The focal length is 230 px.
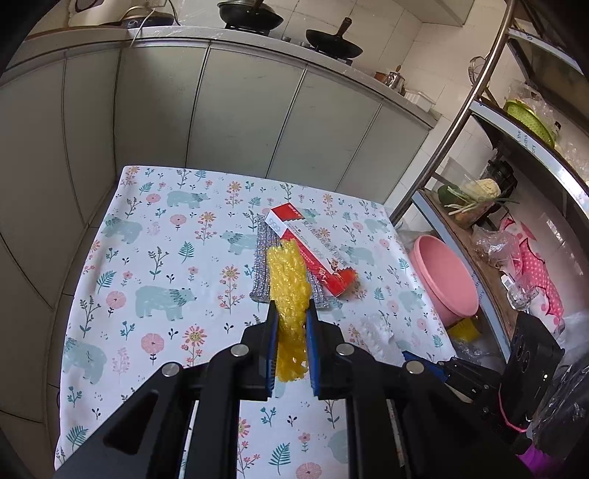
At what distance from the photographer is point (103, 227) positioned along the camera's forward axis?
0.21 metres

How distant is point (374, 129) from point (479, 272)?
831mm

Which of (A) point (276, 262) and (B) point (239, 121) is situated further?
(B) point (239, 121)

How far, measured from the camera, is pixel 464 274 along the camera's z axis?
1.534ft

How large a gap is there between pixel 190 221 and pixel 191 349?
0.555 feet

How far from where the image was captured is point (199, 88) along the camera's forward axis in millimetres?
670

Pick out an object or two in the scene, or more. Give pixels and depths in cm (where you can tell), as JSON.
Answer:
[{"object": "yellow foam net", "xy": [288, 286]}, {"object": "red carton", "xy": [313, 251], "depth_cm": 27.6}, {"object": "flowered tablecloth", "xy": [154, 258], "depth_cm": 22.5}, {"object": "metal shelf rack", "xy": [520, 134]}]

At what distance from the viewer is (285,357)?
11.5 centimetres

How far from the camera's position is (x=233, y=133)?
862 millimetres

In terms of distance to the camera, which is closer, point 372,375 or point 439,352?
point 372,375

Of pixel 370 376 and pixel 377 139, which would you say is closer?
pixel 370 376

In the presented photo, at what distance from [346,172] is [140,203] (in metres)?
1.06

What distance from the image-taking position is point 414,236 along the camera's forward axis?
73.2 cm

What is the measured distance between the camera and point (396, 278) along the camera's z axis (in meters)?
0.35

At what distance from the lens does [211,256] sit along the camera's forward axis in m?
0.26

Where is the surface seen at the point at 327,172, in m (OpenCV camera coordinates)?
(0.181, -0.406, 1.124)

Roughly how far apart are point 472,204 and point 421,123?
70.3 cm

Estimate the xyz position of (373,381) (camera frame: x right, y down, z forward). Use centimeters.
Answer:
(2.6, 4.2, 6.1)
